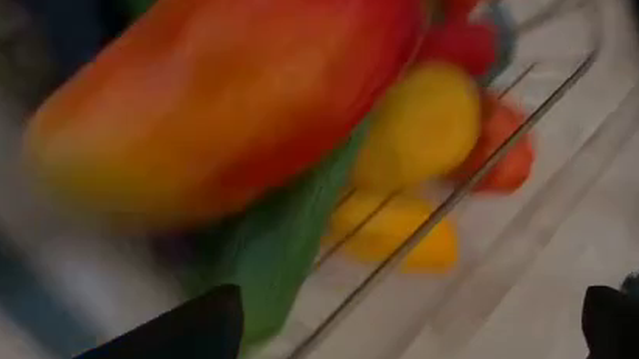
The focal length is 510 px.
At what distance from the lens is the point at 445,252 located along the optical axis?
0.330 metres

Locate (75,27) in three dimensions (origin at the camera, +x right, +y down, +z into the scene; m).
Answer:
(-0.078, -0.049, 0.176)

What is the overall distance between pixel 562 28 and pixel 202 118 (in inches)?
17.89

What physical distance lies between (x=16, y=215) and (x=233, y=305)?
19.9 cm

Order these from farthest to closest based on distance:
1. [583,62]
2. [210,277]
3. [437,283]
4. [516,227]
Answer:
[583,62] > [516,227] > [437,283] > [210,277]

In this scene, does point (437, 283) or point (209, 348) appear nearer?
point (209, 348)

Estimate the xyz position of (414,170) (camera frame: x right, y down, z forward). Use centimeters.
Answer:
(4.1, -0.4, 21.5)

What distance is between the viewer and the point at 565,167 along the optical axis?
1.575 ft

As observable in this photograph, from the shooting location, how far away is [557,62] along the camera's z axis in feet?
1.554

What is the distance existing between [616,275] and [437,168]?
43.4cm

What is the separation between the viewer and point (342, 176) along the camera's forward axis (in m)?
0.187

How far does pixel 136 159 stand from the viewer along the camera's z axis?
13.2 centimetres

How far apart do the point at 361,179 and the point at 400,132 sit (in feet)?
0.088

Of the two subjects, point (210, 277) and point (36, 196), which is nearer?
point (210, 277)

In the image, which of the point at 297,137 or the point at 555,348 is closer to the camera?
the point at 297,137

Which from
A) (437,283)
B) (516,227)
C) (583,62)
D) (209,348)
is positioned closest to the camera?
(209,348)

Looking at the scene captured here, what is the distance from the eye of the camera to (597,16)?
0.508m

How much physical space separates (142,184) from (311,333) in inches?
8.91

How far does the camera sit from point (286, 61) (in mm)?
131

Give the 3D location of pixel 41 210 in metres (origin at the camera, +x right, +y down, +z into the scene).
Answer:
(-0.134, 0.016, 0.260)

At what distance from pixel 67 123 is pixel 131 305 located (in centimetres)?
17.2

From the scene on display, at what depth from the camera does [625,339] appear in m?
0.083

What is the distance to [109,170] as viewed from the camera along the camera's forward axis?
0.133 metres
